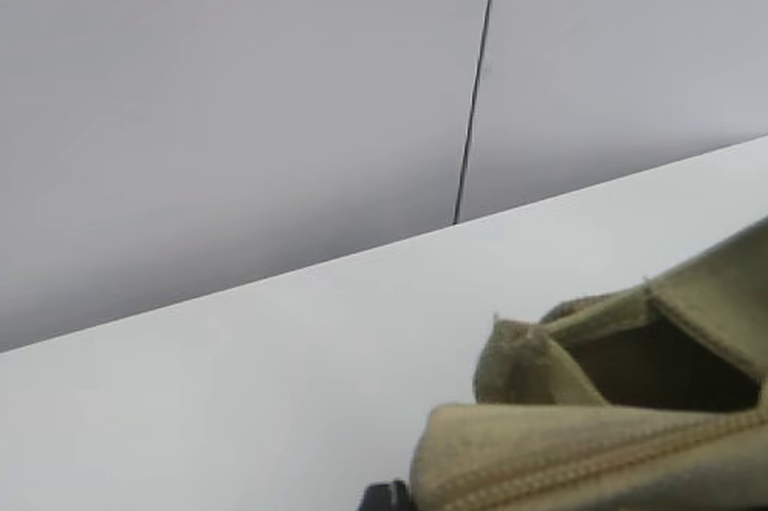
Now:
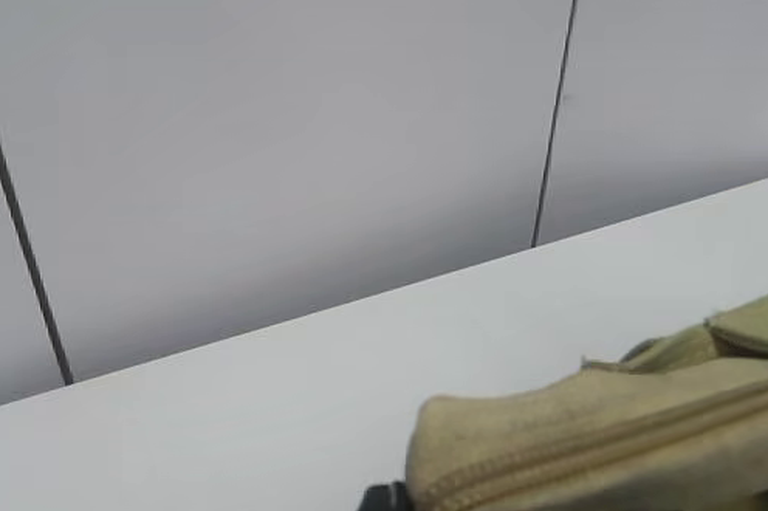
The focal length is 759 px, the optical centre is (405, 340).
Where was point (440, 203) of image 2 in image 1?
[358, 176]
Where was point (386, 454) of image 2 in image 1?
[301, 438]
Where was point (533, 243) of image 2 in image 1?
[455, 219]
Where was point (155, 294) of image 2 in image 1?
[44, 269]
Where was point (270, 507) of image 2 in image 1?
[173, 497]
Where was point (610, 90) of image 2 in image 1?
[531, 64]
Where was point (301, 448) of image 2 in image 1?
[208, 433]
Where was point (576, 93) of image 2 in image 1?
[497, 66]
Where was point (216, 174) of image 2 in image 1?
[110, 136]
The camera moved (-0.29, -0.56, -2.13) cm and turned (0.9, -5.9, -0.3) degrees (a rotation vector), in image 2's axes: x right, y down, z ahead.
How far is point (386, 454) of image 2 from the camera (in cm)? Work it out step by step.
Same point in image 1: (301, 438)
Lens distortion: small
Without the rotation = (301, 438) rotated by (-0.9, 5.9, 0.3) degrees = (379, 449)
Parallax in x = 379 − 386 = -7 px, too small to triangulate
Depth by eye ≈ 40.1 cm
